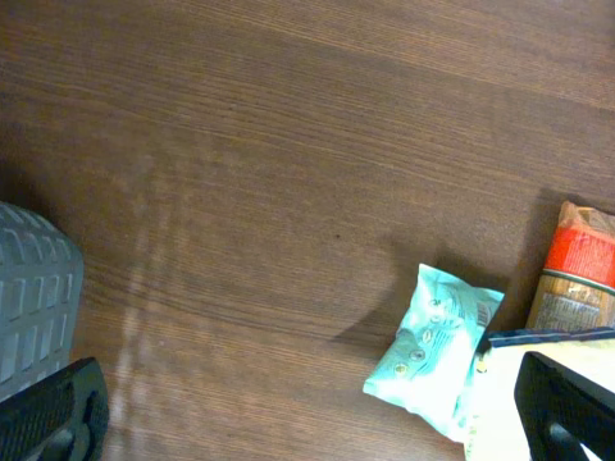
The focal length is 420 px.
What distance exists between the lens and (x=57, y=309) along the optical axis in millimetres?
322

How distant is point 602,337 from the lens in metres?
0.320

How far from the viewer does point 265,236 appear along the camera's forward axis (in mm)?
376

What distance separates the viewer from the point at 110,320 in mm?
366

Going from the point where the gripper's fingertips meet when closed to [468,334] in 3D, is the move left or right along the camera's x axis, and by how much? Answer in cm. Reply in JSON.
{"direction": "right", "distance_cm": 12.5}

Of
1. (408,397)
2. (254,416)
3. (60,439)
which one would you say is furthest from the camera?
(254,416)

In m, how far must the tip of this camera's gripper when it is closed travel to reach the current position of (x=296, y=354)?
0.287

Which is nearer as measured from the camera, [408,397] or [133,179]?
[408,397]

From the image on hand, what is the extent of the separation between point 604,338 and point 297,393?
255 mm

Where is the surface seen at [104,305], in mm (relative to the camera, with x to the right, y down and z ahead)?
(-178, 66, 367)

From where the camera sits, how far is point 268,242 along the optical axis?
0.376 m

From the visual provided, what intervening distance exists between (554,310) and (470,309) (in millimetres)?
82

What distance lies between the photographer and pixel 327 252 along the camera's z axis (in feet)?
1.239

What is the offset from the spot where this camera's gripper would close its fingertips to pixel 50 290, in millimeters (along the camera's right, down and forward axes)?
(-188, 9, 208)

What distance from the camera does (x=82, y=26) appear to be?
1.248 ft

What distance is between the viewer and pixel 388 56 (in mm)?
390

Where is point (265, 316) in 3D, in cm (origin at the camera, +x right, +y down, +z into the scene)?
(-3.7, 7.7, 37.2)

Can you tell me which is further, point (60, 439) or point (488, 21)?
point (488, 21)

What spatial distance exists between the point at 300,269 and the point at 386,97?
0.586 ft

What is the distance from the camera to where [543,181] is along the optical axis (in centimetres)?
38.9

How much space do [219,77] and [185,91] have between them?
0.034 m

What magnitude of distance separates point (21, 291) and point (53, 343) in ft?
0.265

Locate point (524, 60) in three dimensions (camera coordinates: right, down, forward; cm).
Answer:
(20.9, -16.3, 39.4)

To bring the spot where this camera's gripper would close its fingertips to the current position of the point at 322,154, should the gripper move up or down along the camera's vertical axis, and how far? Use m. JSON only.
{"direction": "up", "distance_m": 0.104}

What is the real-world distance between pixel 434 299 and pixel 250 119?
226mm

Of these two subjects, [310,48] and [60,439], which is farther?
[310,48]

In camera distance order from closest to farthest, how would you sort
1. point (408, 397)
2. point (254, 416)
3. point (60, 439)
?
point (60, 439), point (408, 397), point (254, 416)
